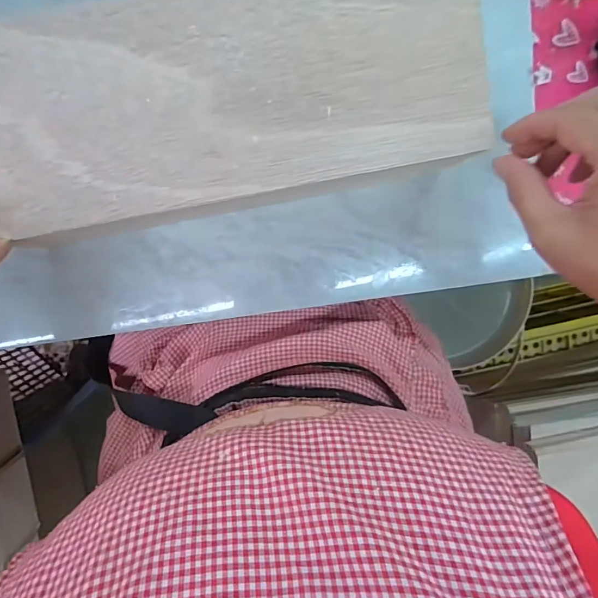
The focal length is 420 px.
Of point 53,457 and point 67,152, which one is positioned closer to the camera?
point 67,152

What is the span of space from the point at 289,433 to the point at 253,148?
17.3 cm

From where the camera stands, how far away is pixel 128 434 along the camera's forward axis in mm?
380

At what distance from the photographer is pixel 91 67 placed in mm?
256

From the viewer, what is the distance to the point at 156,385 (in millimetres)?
385

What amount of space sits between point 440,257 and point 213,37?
0.244 metres

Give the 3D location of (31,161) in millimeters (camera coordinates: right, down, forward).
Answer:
(-165, -85, 258)

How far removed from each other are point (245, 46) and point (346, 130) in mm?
79

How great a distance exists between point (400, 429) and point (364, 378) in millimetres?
151

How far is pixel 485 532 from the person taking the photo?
0.171 m

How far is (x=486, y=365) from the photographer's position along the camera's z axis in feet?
2.642

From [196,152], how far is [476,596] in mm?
261

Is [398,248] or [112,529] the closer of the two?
[112,529]

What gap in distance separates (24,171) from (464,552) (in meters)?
0.307

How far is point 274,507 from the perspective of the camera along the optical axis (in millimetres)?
180

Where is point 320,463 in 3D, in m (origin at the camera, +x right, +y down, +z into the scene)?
(0.009, 0.075, 0.192)

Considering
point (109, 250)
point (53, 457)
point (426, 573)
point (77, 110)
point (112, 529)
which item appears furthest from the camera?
point (53, 457)

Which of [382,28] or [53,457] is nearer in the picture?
[382,28]

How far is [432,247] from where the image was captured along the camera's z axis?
1.233 feet

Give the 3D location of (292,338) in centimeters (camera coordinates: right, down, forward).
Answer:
(-0.7, 3.6, 38.9)

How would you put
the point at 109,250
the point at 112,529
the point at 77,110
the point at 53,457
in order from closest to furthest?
the point at 112,529 → the point at 77,110 → the point at 109,250 → the point at 53,457

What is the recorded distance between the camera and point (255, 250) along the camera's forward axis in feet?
1.195

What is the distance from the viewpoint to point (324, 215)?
36.3 cm
